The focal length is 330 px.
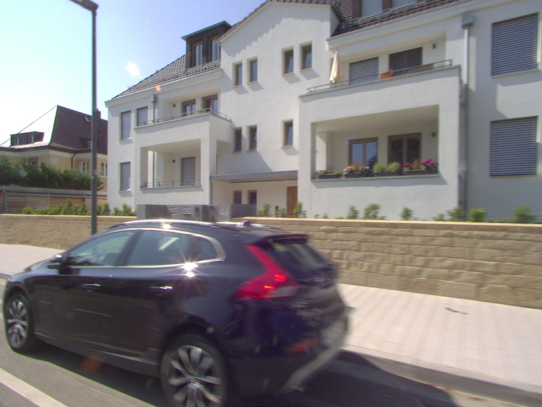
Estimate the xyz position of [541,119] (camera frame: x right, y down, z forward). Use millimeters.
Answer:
(7929, -2374, 10085)

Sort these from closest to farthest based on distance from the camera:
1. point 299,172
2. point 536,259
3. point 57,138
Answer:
point 536,259 < point 299,172 < point 57,138

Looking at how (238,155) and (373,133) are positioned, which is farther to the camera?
(238,155)

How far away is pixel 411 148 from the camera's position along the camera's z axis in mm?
15541

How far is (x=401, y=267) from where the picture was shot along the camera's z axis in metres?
6.31

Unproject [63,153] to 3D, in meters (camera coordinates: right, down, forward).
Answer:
(-19.72, -4.55, 30.96)

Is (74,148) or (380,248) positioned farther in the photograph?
(74,148)

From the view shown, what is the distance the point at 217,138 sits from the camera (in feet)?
48.9

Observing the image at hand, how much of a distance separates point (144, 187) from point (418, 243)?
1397cm

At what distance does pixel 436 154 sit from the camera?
1187 cm

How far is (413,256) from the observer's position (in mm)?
6191

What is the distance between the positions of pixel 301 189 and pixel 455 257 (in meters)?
6.85

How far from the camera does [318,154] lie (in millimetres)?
13539

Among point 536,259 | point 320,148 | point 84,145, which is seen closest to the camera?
point 536,259

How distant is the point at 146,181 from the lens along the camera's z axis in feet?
55.9

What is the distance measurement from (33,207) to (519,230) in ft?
68.7

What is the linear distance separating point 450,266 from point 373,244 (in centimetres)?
134

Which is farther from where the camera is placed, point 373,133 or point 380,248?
point 373,133

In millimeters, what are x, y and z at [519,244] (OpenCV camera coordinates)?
(3955, 626, 5438)

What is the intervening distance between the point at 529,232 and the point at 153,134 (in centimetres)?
1530

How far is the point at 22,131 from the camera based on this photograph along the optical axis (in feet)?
113

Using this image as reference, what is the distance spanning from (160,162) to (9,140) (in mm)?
26621

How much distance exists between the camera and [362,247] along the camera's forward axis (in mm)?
6681
